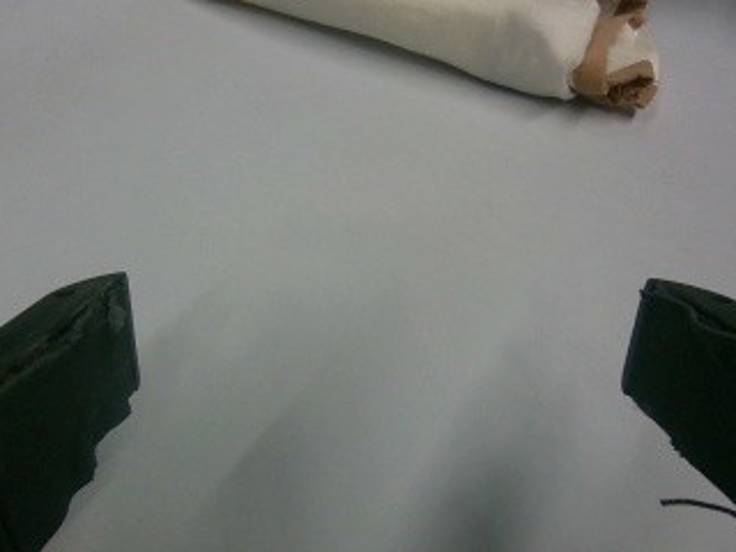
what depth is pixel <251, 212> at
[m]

0.164 m

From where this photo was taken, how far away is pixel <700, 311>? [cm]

7.8 cm

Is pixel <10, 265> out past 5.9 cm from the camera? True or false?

true

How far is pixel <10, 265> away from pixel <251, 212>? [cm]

7.6 cm

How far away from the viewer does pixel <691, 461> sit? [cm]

8.0 cm

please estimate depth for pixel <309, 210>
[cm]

16.6 cm

